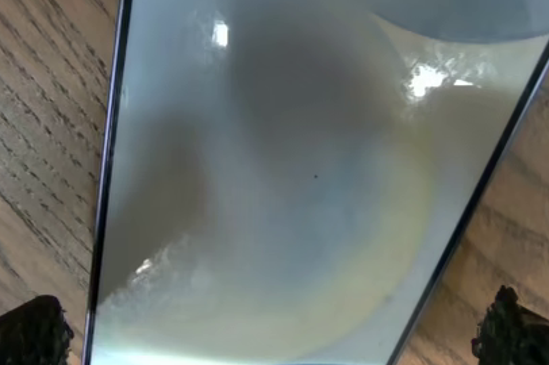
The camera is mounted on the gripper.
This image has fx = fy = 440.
- the phone horizontal offset from tool tip (centimeters): right: 1.1
- the phone forward distance from tips along the gripper's axis (centimeters): 0.9
